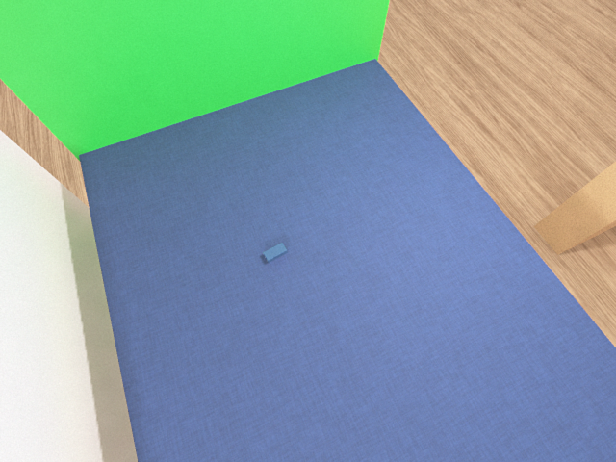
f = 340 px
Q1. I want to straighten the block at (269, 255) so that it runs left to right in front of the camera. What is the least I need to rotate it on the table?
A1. 31 degrees.

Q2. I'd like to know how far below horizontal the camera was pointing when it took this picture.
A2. 63 degrees.

